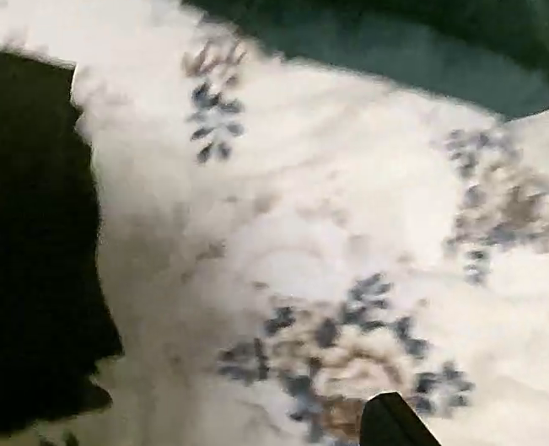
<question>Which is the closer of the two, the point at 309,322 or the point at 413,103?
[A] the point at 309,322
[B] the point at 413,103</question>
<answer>A</answer>
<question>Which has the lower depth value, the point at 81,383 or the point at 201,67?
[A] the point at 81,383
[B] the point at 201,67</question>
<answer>A</answer>
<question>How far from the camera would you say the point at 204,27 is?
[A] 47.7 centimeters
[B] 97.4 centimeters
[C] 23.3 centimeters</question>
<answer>A</answer>
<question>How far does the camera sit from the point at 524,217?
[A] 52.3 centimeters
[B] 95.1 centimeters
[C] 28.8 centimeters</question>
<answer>A</answer>
